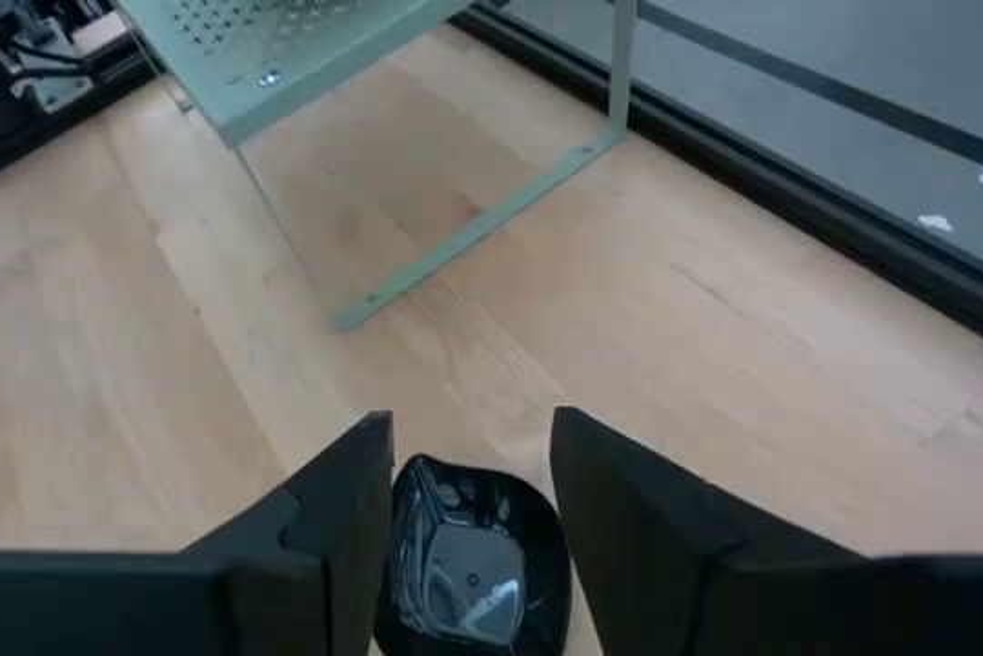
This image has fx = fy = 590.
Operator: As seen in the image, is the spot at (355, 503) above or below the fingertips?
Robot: below
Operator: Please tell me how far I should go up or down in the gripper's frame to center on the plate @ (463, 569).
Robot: down 5 in
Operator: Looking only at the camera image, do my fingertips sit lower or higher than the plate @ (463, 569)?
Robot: higher
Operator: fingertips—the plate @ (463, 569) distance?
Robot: 6 in
